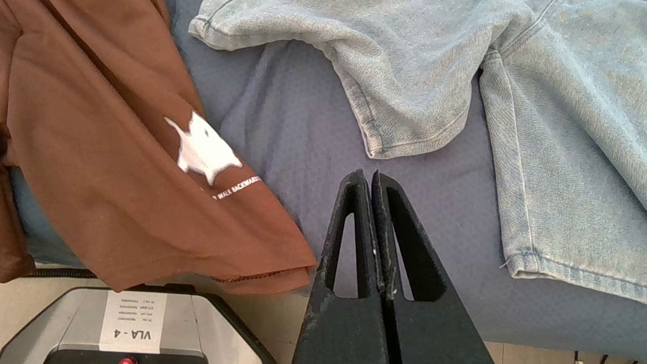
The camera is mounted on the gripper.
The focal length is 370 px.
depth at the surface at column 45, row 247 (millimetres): 398
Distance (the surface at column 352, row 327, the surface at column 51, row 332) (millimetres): 793
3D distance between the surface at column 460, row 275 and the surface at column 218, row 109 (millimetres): 284
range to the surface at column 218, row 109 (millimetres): 369
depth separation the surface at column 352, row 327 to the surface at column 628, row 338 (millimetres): 287
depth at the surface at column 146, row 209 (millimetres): 328
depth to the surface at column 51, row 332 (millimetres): 659
